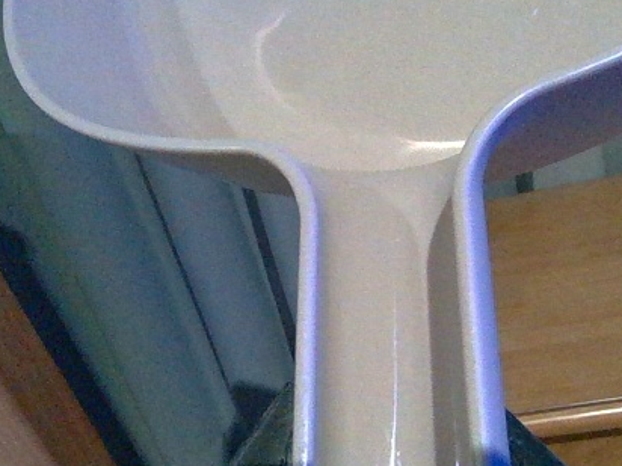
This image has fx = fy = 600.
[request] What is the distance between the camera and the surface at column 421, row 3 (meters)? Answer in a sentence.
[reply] The depth is 0.183 m.
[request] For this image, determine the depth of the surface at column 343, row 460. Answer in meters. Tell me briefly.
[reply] Roughly 0.085 m from the viewpoint.
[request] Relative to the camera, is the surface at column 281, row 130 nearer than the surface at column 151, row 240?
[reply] Yep.
